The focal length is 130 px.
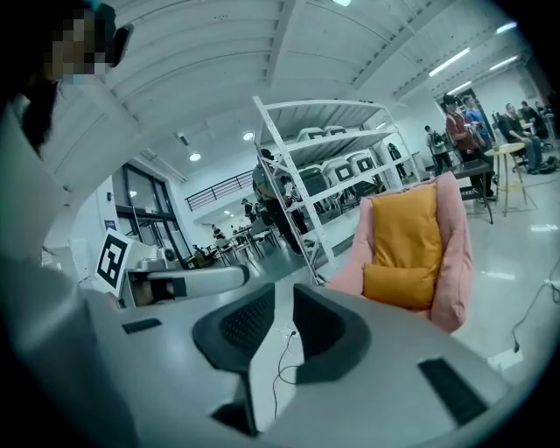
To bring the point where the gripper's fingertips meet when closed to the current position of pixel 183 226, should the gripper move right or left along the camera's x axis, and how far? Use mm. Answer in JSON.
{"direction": "left", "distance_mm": 4424}

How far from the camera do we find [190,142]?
3.857 meters

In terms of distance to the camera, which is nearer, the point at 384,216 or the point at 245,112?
the point at 384,216

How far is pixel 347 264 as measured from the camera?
699mm

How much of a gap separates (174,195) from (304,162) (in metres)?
6.229

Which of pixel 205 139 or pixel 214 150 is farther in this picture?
pixel 214 150

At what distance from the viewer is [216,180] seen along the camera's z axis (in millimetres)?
5802

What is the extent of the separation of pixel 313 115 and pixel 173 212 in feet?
21.134

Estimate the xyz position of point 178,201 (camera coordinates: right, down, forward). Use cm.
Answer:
(-481.1, -87.5, 507.4)

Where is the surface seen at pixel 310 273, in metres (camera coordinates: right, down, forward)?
(0.354, 0.721, 1.720)

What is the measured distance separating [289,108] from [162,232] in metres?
5.339

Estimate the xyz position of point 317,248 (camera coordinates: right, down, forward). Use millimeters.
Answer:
(296, 254, 1157)

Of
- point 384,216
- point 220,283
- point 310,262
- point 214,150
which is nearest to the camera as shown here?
point 220,283

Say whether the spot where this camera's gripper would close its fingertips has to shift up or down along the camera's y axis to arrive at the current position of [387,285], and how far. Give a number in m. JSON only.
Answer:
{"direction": "down", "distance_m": 0.245}

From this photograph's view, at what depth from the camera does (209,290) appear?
0.376 ft

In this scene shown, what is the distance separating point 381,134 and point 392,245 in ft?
5.236

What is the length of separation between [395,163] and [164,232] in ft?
20.872

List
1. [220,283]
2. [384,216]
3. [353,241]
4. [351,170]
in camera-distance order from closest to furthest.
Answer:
[220,283]
[384,216]
[353,241]
[351,170]

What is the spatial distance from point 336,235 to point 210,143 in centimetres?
591.4

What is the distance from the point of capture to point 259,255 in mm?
3131

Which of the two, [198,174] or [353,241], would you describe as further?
[198,174]

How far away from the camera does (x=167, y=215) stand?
4203 mm

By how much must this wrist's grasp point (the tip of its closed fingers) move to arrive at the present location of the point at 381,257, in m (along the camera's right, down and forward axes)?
(0.528, 0.146, 0.500)

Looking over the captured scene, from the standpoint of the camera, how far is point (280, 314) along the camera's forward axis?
1.252 metres

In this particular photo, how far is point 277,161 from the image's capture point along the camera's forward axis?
1.162 meters

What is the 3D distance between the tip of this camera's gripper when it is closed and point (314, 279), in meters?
1.614

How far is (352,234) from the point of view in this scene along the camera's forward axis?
1001 mm
